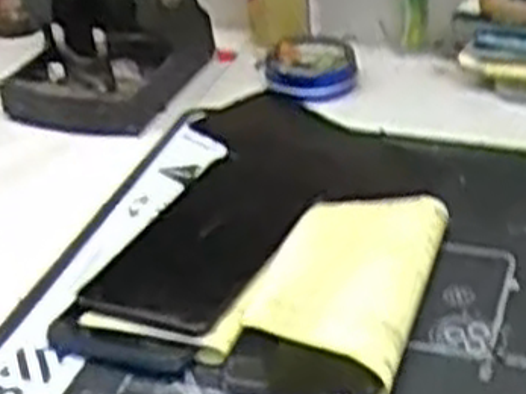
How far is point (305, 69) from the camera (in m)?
0.737
